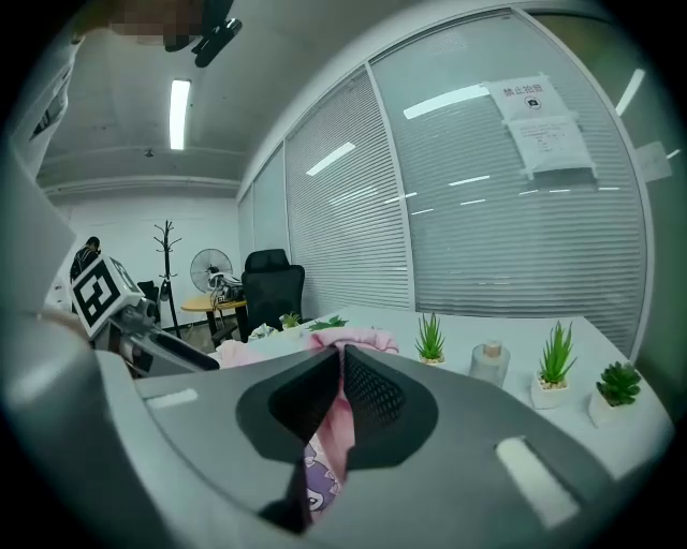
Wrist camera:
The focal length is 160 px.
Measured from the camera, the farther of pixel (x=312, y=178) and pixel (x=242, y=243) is pixel (x=242, y=243).
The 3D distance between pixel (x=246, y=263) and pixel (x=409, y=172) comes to 4ft.
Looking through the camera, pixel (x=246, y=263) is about 4ft away.
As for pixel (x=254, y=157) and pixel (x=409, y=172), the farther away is pixel (x=254, y=157).
